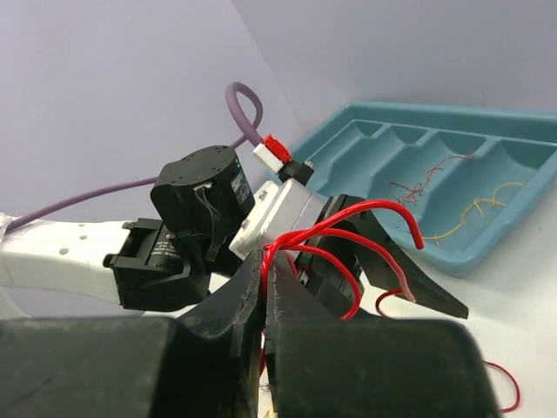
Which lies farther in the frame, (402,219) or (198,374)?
(402,219)

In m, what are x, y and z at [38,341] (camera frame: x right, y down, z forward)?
(-0.023, 0.013, 0.033)

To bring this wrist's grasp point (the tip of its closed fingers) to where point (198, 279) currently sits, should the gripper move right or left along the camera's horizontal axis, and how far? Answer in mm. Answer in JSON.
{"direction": "left", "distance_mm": 62}

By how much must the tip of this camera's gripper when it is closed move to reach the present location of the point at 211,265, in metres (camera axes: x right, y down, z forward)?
(-0.051, 0.025, 0.133)

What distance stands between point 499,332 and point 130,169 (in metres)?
0.73

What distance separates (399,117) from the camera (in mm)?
729

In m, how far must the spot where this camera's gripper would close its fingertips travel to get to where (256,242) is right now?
0.08

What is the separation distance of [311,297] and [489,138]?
60.6cm

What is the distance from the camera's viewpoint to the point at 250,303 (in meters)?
0.09

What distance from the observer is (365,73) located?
0.77 m

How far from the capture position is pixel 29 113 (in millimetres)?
629

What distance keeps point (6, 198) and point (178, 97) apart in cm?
40.0

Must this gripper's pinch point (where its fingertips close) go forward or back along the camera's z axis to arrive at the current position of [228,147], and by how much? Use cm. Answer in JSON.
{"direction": "forward", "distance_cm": 11.0}

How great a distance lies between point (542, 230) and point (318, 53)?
1.941 feet

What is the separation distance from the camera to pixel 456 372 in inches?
1.20

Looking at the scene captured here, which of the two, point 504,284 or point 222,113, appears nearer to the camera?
point 504,284

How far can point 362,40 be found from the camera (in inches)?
28.12

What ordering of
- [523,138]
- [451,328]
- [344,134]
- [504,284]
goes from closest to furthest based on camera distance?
1. [451,328]
2. [504,284]
3. [523,138]
4. [344,134]

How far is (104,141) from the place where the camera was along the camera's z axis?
28.13 inches

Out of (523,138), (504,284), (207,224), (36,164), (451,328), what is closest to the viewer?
(451,328)

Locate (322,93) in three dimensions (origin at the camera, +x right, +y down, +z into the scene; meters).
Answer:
(0.111, -0.309, 0.899)

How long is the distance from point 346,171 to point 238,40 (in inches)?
17.79

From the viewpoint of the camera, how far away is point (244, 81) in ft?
2.96

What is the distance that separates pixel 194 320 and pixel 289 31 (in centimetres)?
87.2

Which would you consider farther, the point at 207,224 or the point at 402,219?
the point at 402,219

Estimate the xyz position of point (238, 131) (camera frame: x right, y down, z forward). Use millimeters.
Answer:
(-110, -214, 914)

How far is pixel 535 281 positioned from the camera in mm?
423
